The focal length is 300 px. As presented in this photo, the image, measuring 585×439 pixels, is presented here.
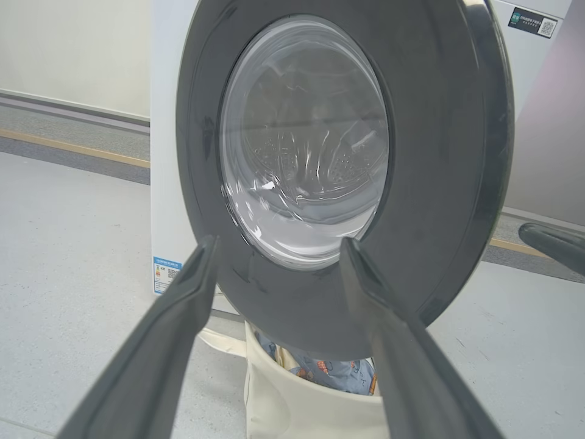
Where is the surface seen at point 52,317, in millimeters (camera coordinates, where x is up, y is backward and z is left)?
(-224, -659, 543)

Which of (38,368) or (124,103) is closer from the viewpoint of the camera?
(38,368)

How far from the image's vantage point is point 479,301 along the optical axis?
0.98 meters

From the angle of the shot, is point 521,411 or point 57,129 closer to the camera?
point 521,411

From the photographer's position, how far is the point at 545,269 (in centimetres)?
123.3

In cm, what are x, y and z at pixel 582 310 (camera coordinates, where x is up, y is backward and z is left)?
(-32.5, -102.8, -103.1)

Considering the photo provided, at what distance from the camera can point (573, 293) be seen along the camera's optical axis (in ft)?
3.67

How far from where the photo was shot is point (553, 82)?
1.14m

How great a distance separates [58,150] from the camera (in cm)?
142.9

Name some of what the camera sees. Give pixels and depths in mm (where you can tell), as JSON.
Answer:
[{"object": "white machine", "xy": [163, 122], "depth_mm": 496}, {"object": "basket", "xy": [297, 414], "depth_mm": 451}, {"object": "door", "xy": [437, 183]}]

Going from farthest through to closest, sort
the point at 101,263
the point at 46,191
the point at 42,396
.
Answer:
the point at 46,191 → the point at 101,263 → the point at 42,396

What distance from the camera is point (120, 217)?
105.3 centimetres

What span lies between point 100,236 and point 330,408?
0.88 meters

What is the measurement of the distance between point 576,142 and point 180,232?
5.268 ft

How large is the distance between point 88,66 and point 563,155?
215.2 cm

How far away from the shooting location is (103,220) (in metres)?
1.02

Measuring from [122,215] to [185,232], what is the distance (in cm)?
60.3

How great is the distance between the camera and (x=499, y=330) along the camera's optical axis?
875 millimetres
